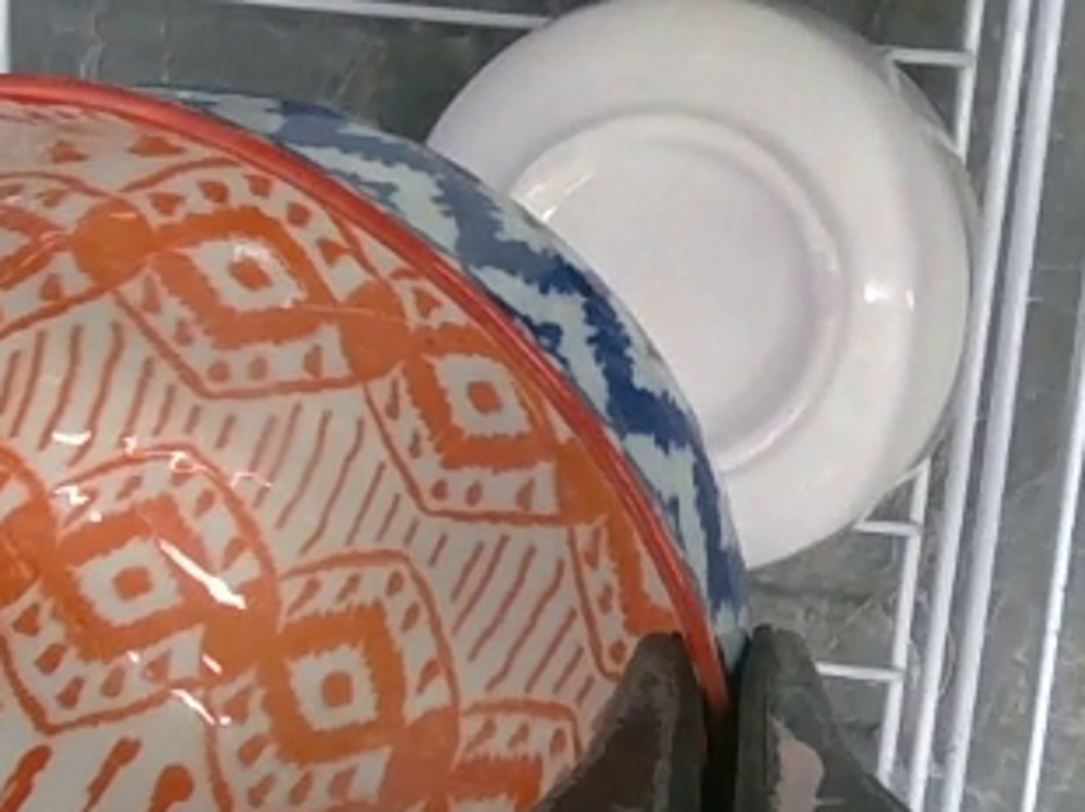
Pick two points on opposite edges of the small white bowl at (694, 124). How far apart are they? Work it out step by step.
True span ≈ 9.2 cm
Edge pixels: (590, 8), (925, 448)
Apparent span = sqrt((925 - 590)^2 + (448 - 8)^2) = 553 px
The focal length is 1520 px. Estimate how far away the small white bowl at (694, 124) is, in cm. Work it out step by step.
Distance = focal length * true span / apparent span = 1520 * 9.2 / 553 = 25.3 cm
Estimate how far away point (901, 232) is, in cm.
24.4
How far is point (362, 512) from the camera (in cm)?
18.9
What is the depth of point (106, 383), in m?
0.18
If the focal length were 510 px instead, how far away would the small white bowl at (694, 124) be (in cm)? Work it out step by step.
Distance = focal length * true span / apparent span = 510 * 9.2 / 553 = 8.5 cm
